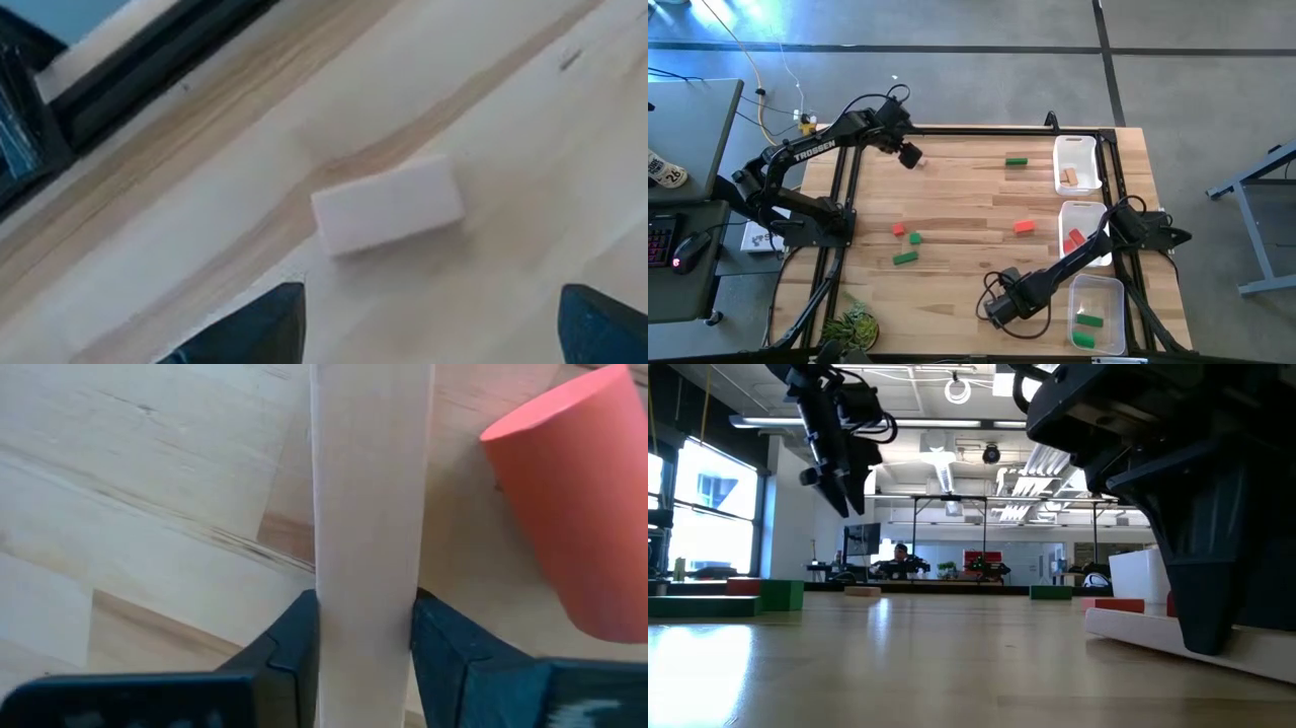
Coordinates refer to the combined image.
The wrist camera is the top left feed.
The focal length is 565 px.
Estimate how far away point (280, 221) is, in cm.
25.6
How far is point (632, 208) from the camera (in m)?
0.25
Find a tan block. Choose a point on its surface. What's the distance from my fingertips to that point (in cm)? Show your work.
Where the fingertips would meet: pixel (444, 313), depth ≈ 11.0 cm
Tan block: pixel (387, 208), depth ≈ 24.0 cm
Forward = object depth - fingertip depth = 24.0 - 11.0 = 13.0 cm
Right of the fingertips ≈ -1.1 cm
Down from the fingertips ≈ -2.2 cm
Distance = sqrt(forward^2 + right^2 + down^2) = sqrt(13.0^2 + (-1.1)^2 + (-2.2)^2) = 13.2 cm
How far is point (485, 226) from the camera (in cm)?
25.4
